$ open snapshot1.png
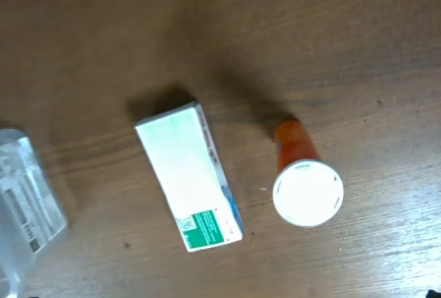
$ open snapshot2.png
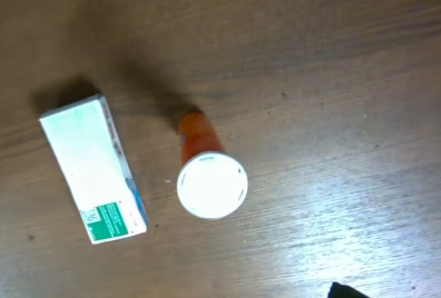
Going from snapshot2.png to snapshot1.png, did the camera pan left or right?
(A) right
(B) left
B
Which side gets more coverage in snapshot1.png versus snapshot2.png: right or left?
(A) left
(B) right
A
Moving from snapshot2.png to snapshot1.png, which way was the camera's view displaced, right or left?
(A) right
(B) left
B
